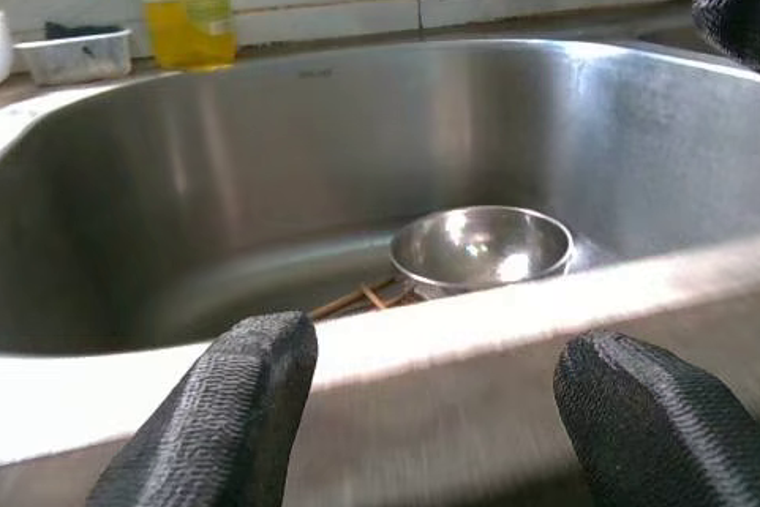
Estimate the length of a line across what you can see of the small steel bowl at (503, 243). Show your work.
Physical span ≈ 14.5 cm
Edges: (394, 262), (568, 232)
Span in pixels = sqrt((568 - 394)^2 + (262 - 232)^2) = 177 px
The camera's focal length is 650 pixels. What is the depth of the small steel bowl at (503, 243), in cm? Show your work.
Depth = focal length * physical span / span in pixels = 650 * 14.5 / 177 = 53.2 cm
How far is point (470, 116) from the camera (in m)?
0.59
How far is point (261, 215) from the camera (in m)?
0.60
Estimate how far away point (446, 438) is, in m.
0.12
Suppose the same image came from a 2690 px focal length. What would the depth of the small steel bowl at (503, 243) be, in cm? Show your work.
Depth = focal length * physical span / span in pixels = 2690 * 14.5 / 177 = 220.4 cm
